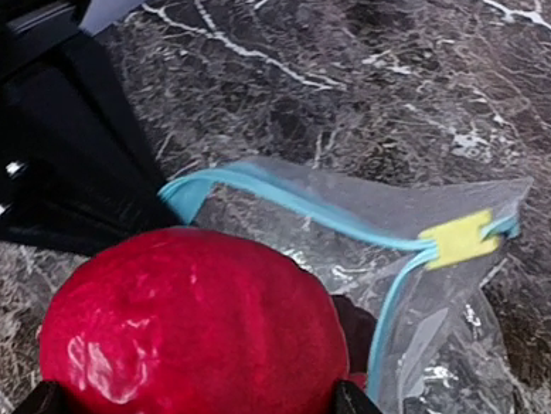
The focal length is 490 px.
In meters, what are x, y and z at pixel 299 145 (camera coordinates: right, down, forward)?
(0.019, -0.049, 0.386)

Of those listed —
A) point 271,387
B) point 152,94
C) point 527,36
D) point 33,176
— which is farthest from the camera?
point 152,94

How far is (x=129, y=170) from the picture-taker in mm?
132

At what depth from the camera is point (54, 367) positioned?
85 mm

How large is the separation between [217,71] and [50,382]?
395mm

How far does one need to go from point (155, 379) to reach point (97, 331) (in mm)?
15

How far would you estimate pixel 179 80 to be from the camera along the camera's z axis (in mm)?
454

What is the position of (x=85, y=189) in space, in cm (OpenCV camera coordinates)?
(-5.2, -0.4, 12.7)

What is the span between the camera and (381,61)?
1.334 ft

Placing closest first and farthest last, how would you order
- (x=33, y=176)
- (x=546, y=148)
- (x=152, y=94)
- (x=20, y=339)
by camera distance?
(x=33, y=176), (x=546, y=148), (x=20, y=339), (x=152, y=94)

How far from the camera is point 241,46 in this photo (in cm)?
45.5

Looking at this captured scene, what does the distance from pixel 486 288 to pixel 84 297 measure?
0.279 meters

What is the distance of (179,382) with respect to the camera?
8.1cm

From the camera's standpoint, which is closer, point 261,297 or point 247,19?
point 261,297

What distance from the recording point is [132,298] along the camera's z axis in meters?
0.087

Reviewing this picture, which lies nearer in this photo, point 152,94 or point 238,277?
point 238,277

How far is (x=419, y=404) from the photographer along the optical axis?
0.278 meters

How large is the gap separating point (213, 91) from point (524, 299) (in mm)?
314

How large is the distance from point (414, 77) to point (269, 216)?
0.170 m

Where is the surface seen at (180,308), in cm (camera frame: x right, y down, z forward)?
(-1.7, 1.9, 8.7)

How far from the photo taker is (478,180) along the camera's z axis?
0.337 metres

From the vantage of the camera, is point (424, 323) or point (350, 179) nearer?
point (424, 323)

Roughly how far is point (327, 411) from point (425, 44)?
0.381 m
